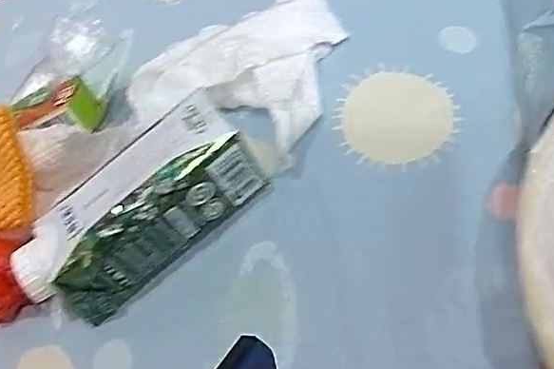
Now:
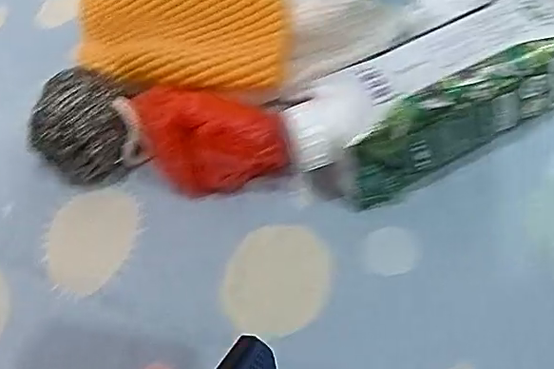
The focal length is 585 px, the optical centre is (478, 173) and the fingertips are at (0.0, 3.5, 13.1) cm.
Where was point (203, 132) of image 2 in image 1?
out of view
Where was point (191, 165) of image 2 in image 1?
out of view
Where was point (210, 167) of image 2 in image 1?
out of view
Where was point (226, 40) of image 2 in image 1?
out of view
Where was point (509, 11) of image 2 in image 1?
[175, 124]
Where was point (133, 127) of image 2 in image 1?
out of view
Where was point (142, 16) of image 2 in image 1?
out of view
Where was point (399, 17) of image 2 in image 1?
[119, 138]
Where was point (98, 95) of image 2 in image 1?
out of view
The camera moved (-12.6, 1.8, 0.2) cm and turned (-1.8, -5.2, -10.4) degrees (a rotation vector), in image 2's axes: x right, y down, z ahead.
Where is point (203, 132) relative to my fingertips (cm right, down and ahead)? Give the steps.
In image 1: out of view, so can't triangulate
Estimated depth ≈ 23.3 cm
Right of the camera ≈ -11.9 cm
Down from the camera ≈ -1.8 cm
From the fingertips = (right, down, depth) − fingertips = (-11.9, -1.8, 23.3) − (0.0, 3.5, 13.1) = (-11.9, -5.3, 10.2) cm
Between the fingers? no
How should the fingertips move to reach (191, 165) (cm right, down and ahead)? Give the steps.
In image 1: out of view, so can't triangulate
Estimated depth ≈ 24.0 cm
Right of the camera ≈ -12.8 cm
Down from the camera ≈ -0.3 cm
From the fingertips = (right, down, depth) − fingertips = (-12.8, -0.3, 24.0) − (0.0, 3.5, 13.1) = (-12.8, -3.8, 10.9) cm
Between the fingers? no
